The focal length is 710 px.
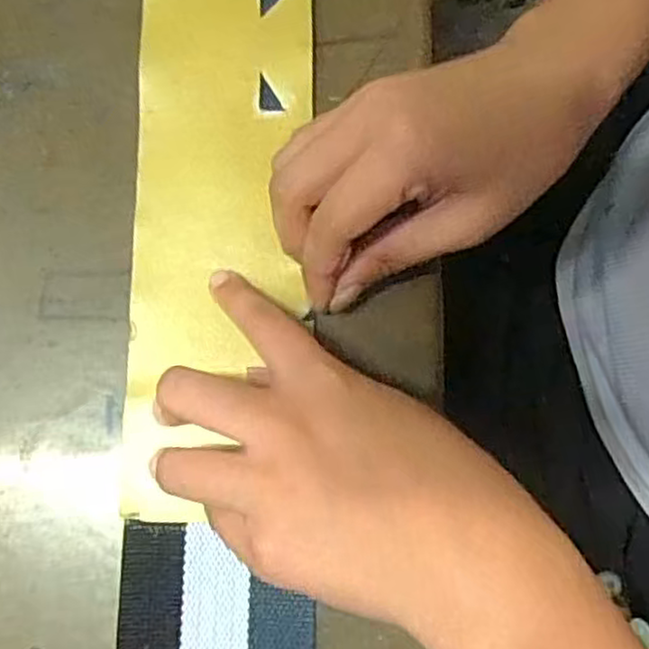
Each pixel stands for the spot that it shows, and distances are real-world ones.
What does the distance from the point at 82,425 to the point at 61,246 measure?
77 mm

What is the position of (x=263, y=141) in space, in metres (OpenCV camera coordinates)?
(-0.027, -0.079, 0.305)

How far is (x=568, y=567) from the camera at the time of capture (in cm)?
20.9

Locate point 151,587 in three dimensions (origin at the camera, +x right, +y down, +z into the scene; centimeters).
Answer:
(-6.7, 10.2, 27.5)

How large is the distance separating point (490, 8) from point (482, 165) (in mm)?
623

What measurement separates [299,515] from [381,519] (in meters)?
0.024

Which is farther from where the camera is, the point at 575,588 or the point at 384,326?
the point at 384,326

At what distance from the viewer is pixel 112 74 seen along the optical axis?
31.3 centimetres

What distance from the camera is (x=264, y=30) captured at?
1.032 feet

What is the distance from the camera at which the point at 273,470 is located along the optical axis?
0.712 ft

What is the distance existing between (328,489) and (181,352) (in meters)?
0.105

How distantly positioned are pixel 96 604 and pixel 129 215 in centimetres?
15.7

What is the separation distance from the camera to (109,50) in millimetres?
315

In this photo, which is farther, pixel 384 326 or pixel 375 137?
pixel 384 326

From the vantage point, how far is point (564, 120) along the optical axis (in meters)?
0.253

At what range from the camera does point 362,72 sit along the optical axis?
0.321 m

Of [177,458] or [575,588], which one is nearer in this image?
[575,588]

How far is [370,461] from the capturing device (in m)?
0.216

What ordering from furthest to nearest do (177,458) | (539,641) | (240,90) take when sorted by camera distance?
1. (240,90)
2. (177,458)
3. (539,641)

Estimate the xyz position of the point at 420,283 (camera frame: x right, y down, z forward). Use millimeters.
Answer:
(39, -17, 299)

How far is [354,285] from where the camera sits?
0.909ft

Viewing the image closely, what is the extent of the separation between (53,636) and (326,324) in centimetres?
16.1

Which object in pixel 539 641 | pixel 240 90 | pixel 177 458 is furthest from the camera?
pixel 240 90
